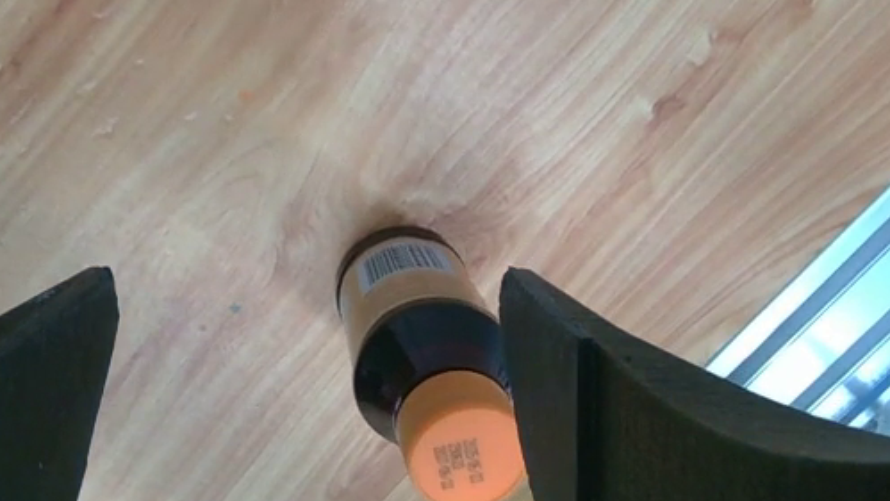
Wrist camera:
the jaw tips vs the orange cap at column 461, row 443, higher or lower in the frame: Higher.
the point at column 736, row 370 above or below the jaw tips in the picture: Below.
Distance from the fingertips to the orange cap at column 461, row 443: 0.055 m.
